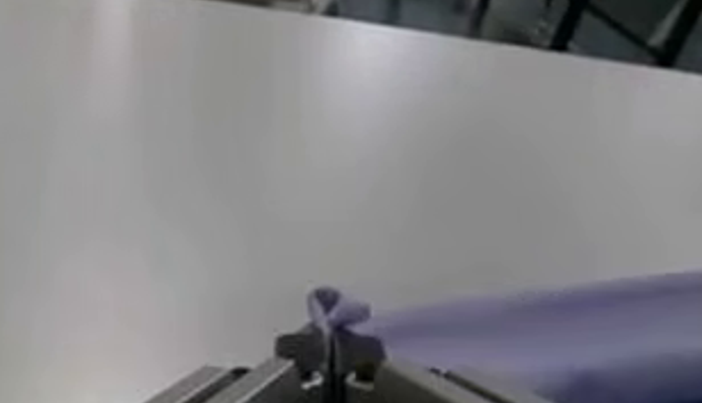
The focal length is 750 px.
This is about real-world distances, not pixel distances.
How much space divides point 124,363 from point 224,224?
9.6cm

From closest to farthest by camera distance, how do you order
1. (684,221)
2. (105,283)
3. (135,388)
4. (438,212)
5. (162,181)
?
(135,388) < (105,283) < (162,181) < (438,212) < (684,221)

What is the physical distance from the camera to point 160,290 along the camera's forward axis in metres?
0.299

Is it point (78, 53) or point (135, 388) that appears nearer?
point (135, 388)

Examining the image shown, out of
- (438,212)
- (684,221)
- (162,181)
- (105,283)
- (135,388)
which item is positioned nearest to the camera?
(135,388)

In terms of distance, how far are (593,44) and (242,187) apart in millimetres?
3268

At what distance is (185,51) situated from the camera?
0.481 metres

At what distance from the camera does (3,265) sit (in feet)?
0.933

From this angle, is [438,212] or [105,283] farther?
[438,212]

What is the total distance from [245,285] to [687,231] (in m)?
0.288

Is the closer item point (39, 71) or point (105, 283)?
point (105, 283)

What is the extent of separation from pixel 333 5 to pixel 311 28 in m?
1.911

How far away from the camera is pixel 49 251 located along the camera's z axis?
29.8 centimetres

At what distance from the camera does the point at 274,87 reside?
1.553 ft

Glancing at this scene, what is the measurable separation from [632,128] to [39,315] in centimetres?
45.6

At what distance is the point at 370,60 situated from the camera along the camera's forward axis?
54.9 centimetres

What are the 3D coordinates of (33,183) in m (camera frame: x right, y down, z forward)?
(-0.145, -0.008, 0.329)

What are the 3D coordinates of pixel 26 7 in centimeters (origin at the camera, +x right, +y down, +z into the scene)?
(-21.2, -12.6, 46.6)

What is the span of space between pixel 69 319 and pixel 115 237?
2.02 inches

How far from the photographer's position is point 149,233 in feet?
1.067

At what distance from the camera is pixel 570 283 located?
0.387 metres

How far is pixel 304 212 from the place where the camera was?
371mm

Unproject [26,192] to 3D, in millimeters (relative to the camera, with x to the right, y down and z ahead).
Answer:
(-145, -4, 323)
